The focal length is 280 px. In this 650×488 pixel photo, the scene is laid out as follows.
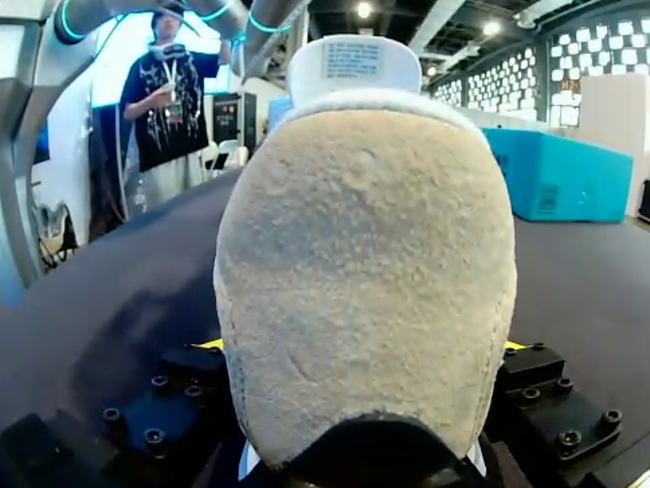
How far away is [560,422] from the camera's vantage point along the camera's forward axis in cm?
3.7

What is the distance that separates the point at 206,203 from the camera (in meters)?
0.471

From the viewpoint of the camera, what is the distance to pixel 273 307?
0.055 meters

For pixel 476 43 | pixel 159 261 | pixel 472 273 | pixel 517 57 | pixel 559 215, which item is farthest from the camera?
pixel 476 43

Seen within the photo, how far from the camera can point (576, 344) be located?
122 mm

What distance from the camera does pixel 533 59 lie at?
4.016m

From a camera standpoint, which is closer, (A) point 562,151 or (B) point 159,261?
(B) point 159,261

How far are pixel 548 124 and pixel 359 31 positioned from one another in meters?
5.214

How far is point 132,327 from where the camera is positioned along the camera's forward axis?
0.164 m

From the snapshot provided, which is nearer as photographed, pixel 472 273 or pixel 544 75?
pixel 472 273

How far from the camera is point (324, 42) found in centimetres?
12.1

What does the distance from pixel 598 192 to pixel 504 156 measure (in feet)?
0.657

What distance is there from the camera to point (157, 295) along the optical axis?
20.5 centimetres

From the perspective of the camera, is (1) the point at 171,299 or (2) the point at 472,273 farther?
(1) the point at 171,299

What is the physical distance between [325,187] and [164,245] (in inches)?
12.36

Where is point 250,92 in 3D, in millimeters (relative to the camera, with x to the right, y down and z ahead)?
(-1552, -2918, 4846)

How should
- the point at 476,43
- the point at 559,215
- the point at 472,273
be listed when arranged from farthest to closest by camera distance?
the point at 476,43 > the point at 559,215 > the point at 472,273

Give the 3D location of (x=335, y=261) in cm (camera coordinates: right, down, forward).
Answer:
(0.2, 0.3, 5.1)

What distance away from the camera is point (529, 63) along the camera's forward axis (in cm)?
416.0

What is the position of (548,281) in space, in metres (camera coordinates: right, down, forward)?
(0.201, 0.038, 0.197)

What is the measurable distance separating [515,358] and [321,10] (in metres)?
7.227

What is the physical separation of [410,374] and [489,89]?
7.963 m

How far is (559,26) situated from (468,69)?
9.789ft
